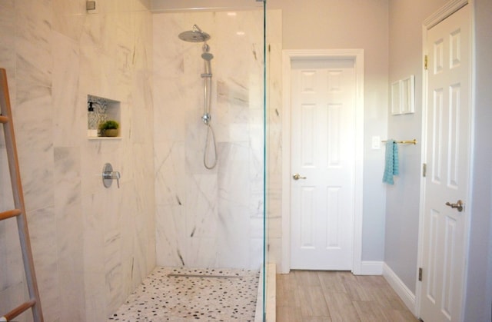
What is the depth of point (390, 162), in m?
2.84
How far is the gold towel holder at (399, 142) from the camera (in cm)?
264.6
